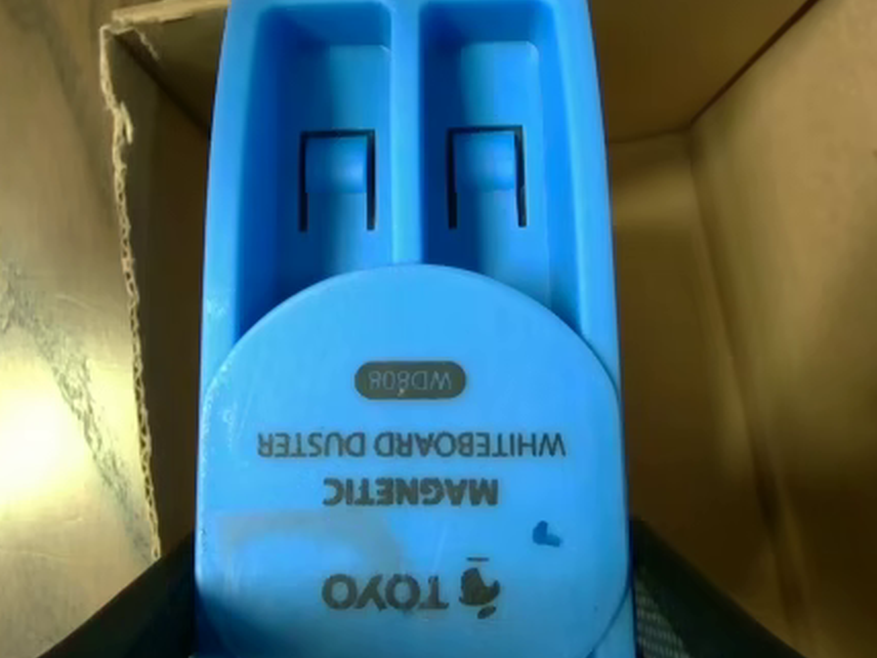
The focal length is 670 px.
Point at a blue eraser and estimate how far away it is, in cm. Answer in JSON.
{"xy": [412, 517], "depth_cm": 7.5}
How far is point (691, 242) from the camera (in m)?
0.202
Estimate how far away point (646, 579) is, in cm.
7.4
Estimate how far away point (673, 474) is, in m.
0.195
